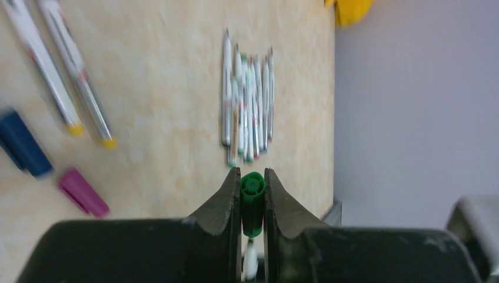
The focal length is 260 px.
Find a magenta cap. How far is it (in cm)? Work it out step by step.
Pixel: (75, 187)
Opposite edges: (63, 175), (103, 215)
Apparent span = √((103 - 63)² + (215 - 175)²) = 57 px
Physical span ≈ 4.0 cm
Distance = focal length · physical span / apparent span = 260 · 4.0 / 57 = 18.2 cm
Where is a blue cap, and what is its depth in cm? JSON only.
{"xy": [17, 142], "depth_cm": 14.2}
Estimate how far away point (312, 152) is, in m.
0.551
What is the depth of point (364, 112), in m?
0.688
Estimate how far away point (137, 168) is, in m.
0.214
